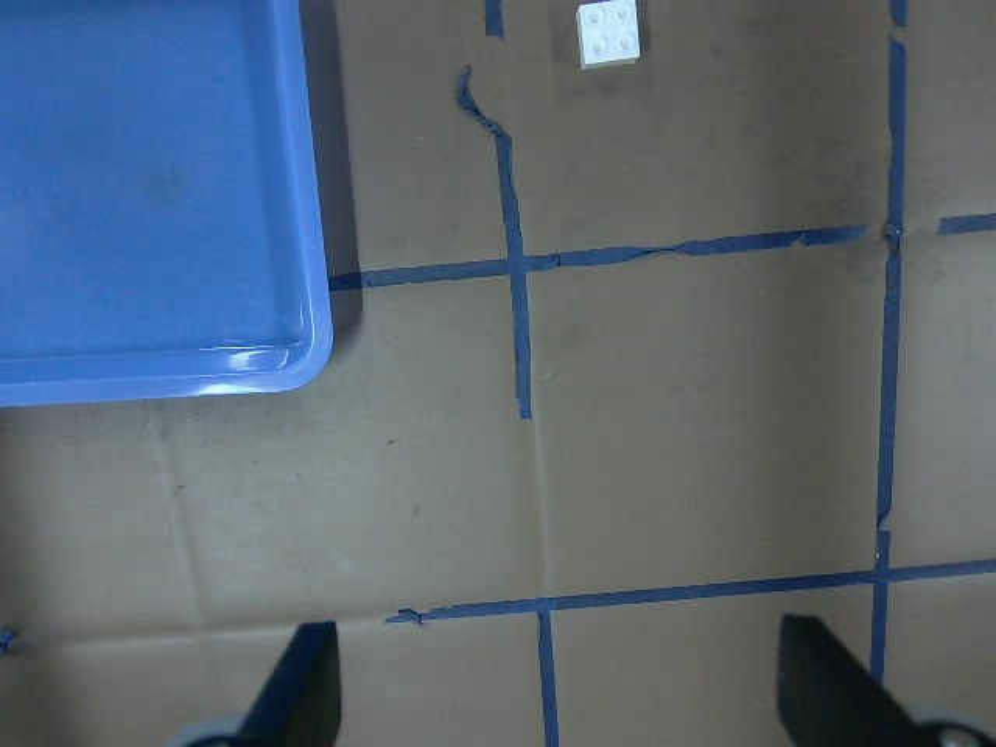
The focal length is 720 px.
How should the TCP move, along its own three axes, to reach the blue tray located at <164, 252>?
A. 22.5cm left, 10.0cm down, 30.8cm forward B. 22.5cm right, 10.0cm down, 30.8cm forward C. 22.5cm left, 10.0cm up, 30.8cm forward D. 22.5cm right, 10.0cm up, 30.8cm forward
C
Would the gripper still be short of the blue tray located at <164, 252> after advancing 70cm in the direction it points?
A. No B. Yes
A
